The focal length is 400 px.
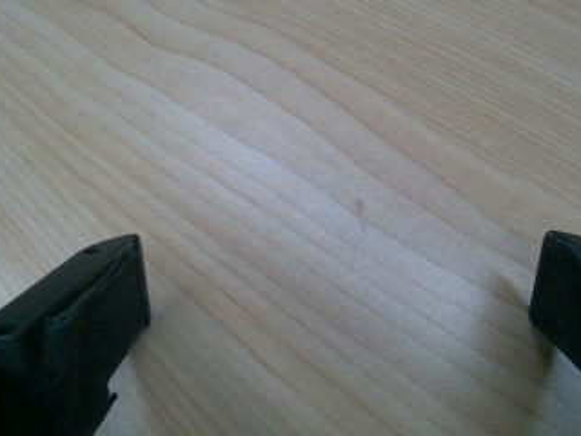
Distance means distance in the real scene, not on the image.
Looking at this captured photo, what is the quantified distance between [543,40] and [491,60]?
2.4 centimetres

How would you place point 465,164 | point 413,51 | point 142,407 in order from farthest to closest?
point 413,51 > point 465,164 > point 142,407

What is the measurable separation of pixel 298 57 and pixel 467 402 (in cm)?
11.5

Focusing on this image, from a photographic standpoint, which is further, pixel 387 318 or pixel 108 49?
pixel 108 49

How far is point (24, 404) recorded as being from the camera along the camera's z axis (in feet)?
0.17

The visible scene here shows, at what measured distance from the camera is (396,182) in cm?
11.3

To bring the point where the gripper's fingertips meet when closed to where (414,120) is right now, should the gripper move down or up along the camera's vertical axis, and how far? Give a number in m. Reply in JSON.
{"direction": "up", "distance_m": 0.037}

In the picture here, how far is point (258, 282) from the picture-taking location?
0.10 meters

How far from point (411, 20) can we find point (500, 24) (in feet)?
0.11

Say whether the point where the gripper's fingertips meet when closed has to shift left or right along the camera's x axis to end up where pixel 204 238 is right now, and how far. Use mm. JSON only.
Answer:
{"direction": "left", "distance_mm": 35}

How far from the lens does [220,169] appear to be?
116 mm

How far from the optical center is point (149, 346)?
94 mm

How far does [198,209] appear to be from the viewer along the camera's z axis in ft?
0.36

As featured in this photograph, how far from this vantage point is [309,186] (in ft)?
0.37

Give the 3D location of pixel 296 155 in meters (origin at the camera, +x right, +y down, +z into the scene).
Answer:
(0.002, -0.019, 0.118)

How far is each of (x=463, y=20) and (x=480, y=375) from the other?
12.4cm

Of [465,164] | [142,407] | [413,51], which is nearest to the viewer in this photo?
[142,407]

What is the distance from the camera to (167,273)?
10.2 centimetres

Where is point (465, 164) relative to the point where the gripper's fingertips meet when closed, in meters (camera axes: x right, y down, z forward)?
(0.040, -0.022, 0.003)

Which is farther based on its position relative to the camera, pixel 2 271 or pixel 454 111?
pixel 454 111

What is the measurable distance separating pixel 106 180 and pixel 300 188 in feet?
0.18

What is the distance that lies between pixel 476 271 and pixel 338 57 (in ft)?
0.28

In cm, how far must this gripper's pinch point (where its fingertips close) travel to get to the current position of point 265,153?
3.3

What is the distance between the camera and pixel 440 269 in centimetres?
10.1

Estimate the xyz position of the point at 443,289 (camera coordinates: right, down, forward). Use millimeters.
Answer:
(39, 18, 98)

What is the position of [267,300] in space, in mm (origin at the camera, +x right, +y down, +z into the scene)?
(-6, 21, 98)

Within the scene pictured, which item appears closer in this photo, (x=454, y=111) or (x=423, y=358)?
(x=423, y=358)
